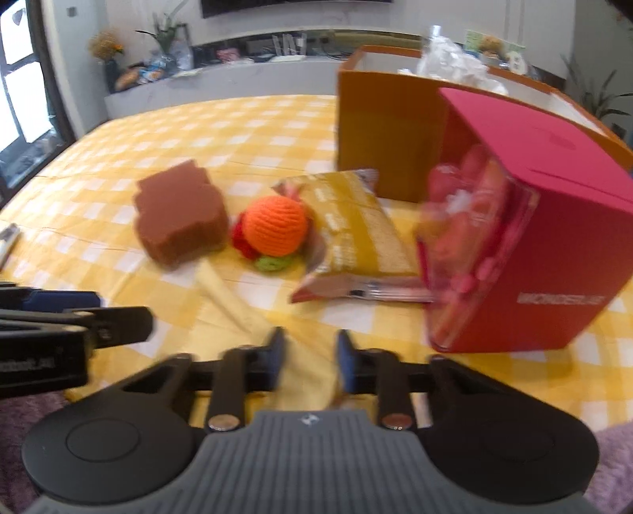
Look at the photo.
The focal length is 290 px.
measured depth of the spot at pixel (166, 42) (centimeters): 142.8
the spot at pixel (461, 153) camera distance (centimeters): 16.9
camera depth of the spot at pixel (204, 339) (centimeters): 16.8
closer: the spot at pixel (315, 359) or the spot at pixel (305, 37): spot at pixel (315, 359)
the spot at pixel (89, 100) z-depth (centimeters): 172.3
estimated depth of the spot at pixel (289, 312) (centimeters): 18.1
